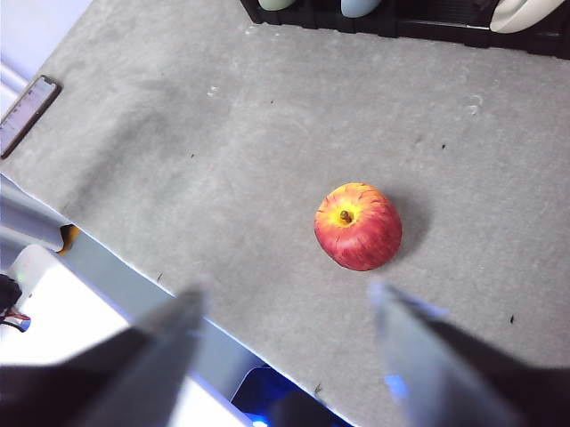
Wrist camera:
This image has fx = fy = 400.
In the direction the fingers point, how far is the apple located at [357, 220] ahead of the jaws? Answer in centimetres.
18.2
Still short of the rack located at [460, 21] after the jaws advance 10cm straight ahead? (yes/no)
yes
Is the apple located at [357, 220] leftwards compared to the claw? (yes/no)
no
Does the rack located at [460, 21] appear on the right-hand side relative to the gripper? (yes/no)
yes
In the tool frame, what's the up-or-down component of the offset to the rack located at [460, 21] from the tool axis? Answer in centimetres. Positive means up.
10.5
